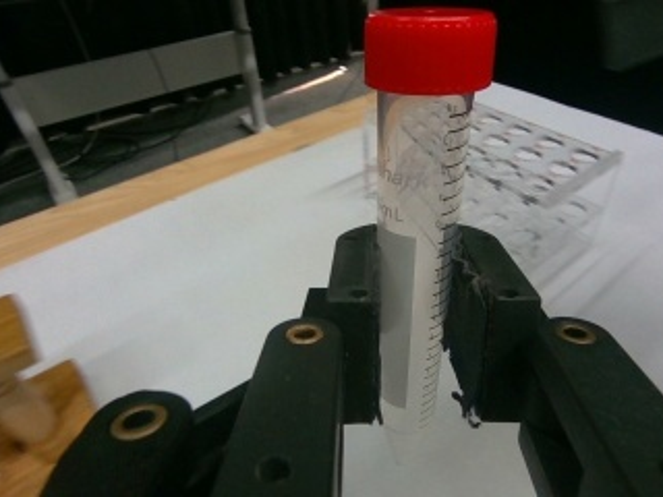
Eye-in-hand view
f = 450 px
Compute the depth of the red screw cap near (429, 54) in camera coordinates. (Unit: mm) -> 63 millimetres.
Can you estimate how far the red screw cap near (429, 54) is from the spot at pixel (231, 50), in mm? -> 1791 millimetres.
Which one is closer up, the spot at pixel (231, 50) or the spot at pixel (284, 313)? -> The spot at pixel (284, 313).
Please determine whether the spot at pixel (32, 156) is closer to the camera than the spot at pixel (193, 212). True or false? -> False.
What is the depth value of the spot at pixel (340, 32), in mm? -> 2386 millimetres.
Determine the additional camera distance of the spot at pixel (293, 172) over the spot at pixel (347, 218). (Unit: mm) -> 60 millimetres.
